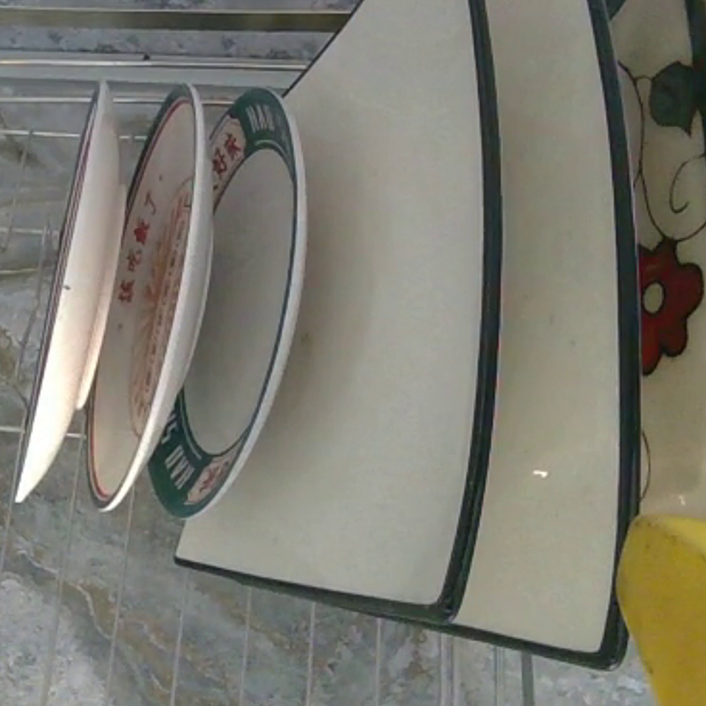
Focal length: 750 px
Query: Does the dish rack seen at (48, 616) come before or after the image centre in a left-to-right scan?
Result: Before.
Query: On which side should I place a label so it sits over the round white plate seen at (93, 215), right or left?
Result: Left.
